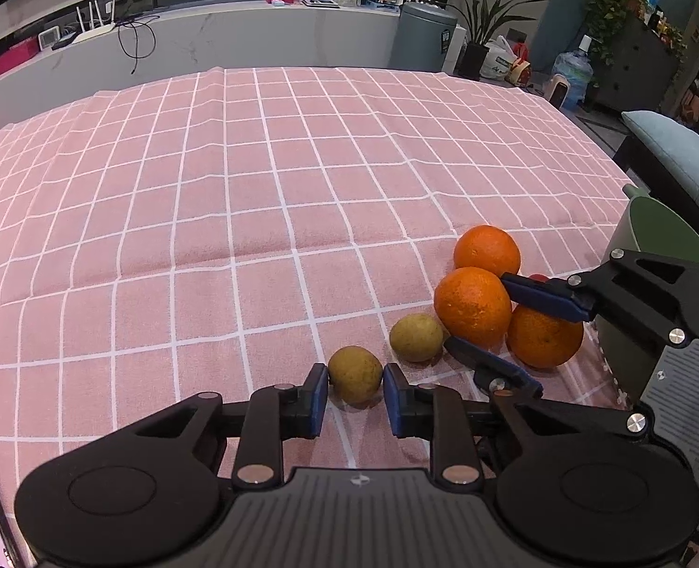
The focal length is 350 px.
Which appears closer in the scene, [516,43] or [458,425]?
[458,425]

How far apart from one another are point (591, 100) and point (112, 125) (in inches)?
110.49

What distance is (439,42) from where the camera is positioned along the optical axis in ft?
3.921

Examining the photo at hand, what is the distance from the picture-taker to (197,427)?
0.077 meters

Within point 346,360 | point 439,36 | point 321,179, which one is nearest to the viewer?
point 346,360

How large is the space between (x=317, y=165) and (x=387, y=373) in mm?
197

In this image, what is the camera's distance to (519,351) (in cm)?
18.3

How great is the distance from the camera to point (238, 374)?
16.8 cm

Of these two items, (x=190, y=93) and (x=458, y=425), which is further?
(x=190, y=93)

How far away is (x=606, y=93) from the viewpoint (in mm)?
1791

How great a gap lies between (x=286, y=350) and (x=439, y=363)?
0.085m

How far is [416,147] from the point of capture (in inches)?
12.38

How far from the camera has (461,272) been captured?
178 mm

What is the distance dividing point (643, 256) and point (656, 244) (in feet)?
0.614

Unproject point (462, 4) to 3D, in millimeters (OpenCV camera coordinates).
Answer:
(609, -1551, 1395)

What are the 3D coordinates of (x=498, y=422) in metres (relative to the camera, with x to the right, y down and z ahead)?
(0.041, 0.038, 0.084)

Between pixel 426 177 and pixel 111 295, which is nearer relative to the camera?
pixel 111 295

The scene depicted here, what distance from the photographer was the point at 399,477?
5.7cm

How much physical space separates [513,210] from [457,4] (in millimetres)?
1925

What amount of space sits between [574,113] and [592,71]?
35.3cm

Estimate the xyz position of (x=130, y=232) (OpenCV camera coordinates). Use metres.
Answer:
(-0.154, -0.036, 0.209)

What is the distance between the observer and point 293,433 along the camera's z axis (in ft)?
0.334

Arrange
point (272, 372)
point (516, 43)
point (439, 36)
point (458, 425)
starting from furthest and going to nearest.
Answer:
1. point (516, 43)
2. point (439, 36)
3. point (272, 372)
4. point (458, 425)
